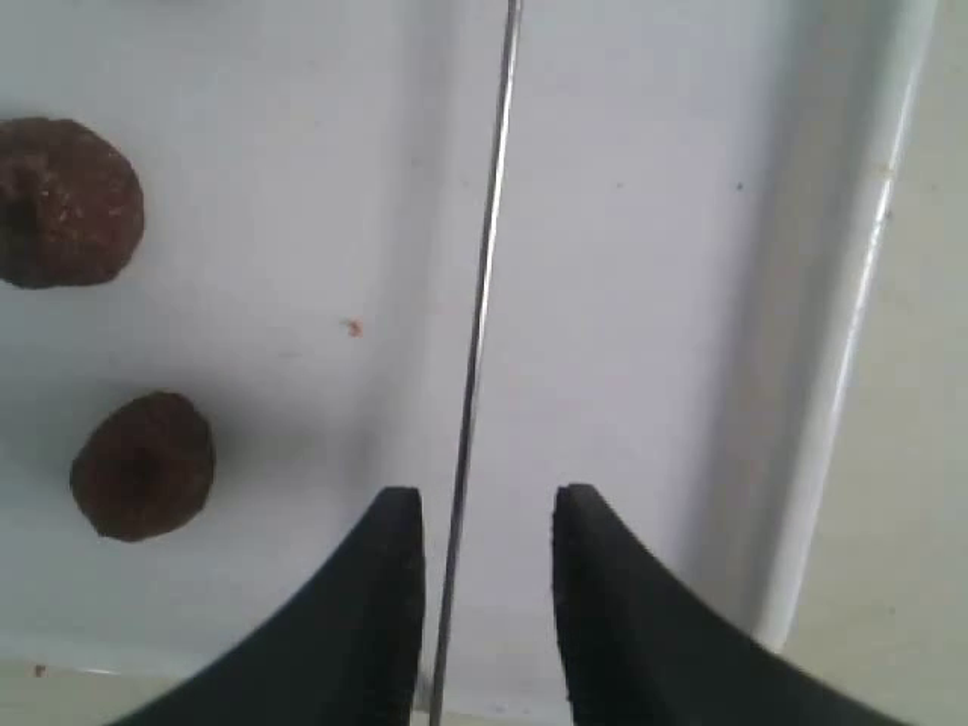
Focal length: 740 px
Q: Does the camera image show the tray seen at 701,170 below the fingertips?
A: No.
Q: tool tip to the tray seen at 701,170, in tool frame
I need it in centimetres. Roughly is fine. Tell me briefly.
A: 4 cm to the right, 5 cm up and 4 cm forward.
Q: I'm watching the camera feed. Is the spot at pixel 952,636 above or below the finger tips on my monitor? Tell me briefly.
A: In the frame, the spot at pixel 952,636 is below the finger tips.
